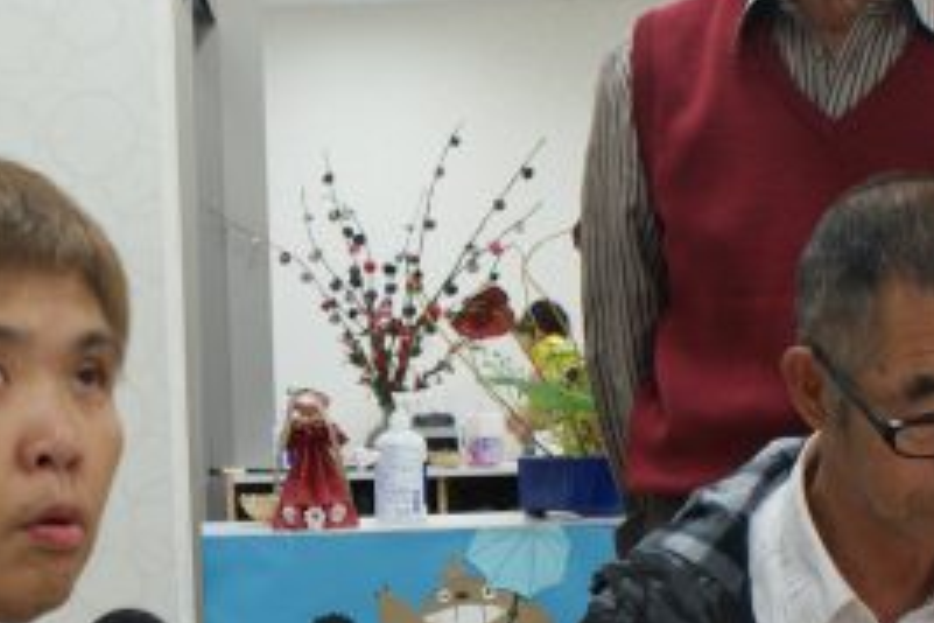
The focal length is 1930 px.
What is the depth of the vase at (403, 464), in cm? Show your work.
Opposite edges: (401, 404), (401, 522)
Real span ~ 19.2 cm
Span in the image = 522 - 404 = 118 px
Depth = focal length * real span / span in the image = 1930 * 19.2 / 118 = 314.0 cm
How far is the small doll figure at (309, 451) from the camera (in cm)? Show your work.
Opposite edges: (314, 390), (314, 530)
Real span ~ 22.1 cm
Span in the image = 530 - 390 = 140 px
Depth = focal length * real span / span in the image = 1930 * 22.1 / 140 = 304.7 cm
